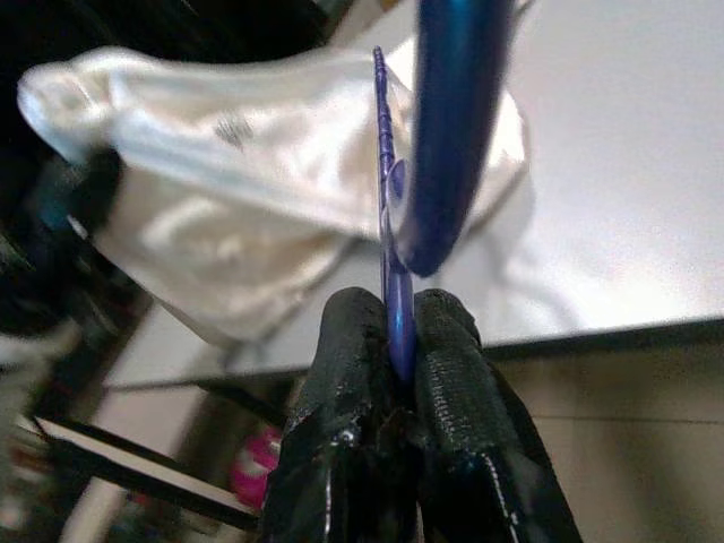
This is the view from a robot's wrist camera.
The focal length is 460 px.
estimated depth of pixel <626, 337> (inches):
6.7
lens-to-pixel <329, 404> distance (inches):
2.5
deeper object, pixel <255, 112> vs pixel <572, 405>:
pixel <572, 405>
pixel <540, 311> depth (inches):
7.7
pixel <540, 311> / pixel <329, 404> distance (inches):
6.1
